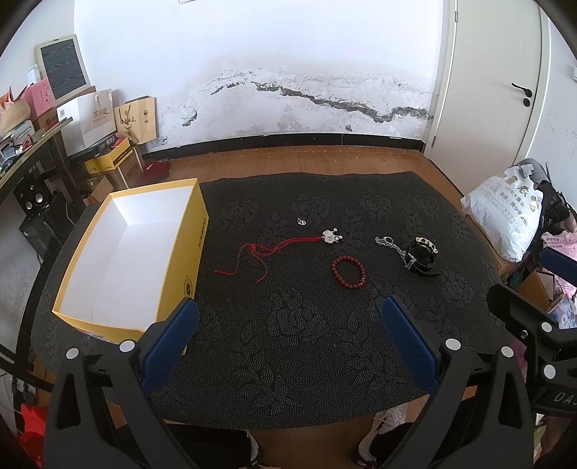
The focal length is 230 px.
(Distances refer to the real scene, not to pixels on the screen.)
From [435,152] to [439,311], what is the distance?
1.758 metres

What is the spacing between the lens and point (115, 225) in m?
0.415

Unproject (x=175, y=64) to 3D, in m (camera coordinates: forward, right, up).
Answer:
(1.067, -0.774, 1.161)

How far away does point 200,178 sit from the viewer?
1395 millimetres

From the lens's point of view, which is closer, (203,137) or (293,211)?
(293,211)

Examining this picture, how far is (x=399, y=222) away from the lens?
475mm

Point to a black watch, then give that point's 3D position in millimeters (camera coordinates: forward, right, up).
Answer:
[423, 258], at (371, 255, -46)

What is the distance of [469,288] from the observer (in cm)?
34.6

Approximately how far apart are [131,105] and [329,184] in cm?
149.7

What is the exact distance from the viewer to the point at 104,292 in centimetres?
33.6

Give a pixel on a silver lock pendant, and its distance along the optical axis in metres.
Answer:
(331, 238), 0.437 metres

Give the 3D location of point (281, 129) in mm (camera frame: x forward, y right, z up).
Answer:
(1564, -50, 785)

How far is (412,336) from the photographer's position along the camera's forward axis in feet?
0.248

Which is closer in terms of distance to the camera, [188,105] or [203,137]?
[188,105]

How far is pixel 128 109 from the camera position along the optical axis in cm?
109.5

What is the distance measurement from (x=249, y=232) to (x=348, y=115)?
1.496 m

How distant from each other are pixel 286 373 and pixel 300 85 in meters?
1.626

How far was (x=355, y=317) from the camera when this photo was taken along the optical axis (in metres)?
0.330

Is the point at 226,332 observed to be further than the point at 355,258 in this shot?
No
